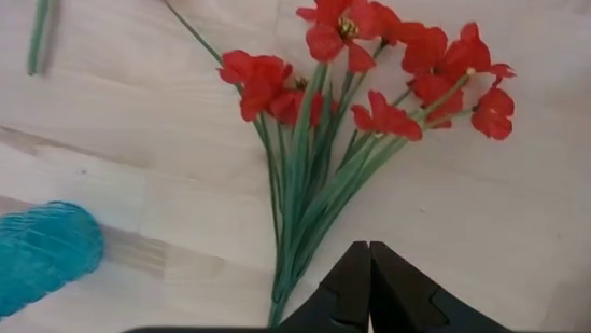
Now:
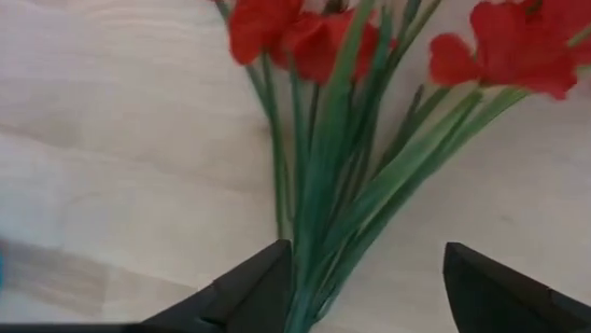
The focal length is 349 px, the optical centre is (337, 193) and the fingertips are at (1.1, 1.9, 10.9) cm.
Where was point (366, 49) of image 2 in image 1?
[315, 112]
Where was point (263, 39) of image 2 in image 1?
[259, 106]
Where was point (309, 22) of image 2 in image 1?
[285, 97]
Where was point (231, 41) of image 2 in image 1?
[242, 110]
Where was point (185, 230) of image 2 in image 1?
[217, 220]
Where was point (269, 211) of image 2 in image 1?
[268, 208]
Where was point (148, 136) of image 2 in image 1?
[194, 162]
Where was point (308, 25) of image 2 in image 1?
[284, 99]
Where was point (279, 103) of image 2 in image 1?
[271, 141]
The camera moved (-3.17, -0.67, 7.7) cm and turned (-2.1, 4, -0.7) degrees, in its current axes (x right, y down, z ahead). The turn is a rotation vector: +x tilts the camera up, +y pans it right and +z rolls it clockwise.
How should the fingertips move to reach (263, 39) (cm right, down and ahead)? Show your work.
In image 1: (259, 106)
Lens distortion: small
With the camera's turn undone = (259, 106) rotated by (2.1, -4, 0.7) degrees = (233, 89)
Shift in y = 89 − 39 = 50 px
Pixels from centre = 89 − 193 = -104 px
Depth = (focal length × move down − pixels from centre × move ahead) ÷ shift = (349 × (-0.67) − (-104) × 7.7) ÷ 50 = (-233.83 − (-800.8)) ÷ 50 = 566.97 ÷ 50 = 11.3 cm
Right of the camera = (x − centre x) × depth ÷ focal length = (263 − 337) × 11.3 ÷ 349 = -2.4 cm
Down from the camera = (y − centre y) × depth ÷ focal length = (39 − 193) × 11.3 ÷ 349 = -5.0 cm
From the fingertips = (right, down, depth) − fingertips = (-2.4, -5.0, 11.3) − (1.1, 1.9, 10.9) = (-3.5, -6.9, 0.4) cm
If I closed now, would that point be between the fingertips? no
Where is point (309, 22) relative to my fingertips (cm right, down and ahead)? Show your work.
In image 1: (285, 97)
Lens distortion: small
With the camera's turn undone = (285, 97) rotated by (2.1, -4, 0.7) degrees = (260, 81)
Shift in y = 81 − 22 = 59 px
Pixels from centre = 81 − 193 = -112 px
Depth = (focal length × move down − pixels from centre × move ahead) ÷ shift = (349 × (-0.67) − (-112) × 7.7) ÷ 59 = (-233.83 − (-862.4)) ÷ 59 = 628.57 ÷ 59 = 10.7 cm
Right of the camera = (x − centre x) × depth ÷ focal length = (309 − 337) × 10.7 ÷ 349 = -0.9 cm
Down from the camera = (y − centre y) × depth ÷ focal length = (22 − 193) × 10.7 ÷ 349 = -5.2 cm
From the fingertips = (right, down, depth) − fingertips = (-0.9, -5.2, 10.7) − (1.1, 1.9, 10.9) = (-2.0, -7.1, -0.2) cm
If I closed now, would that point be between the fingertips? no
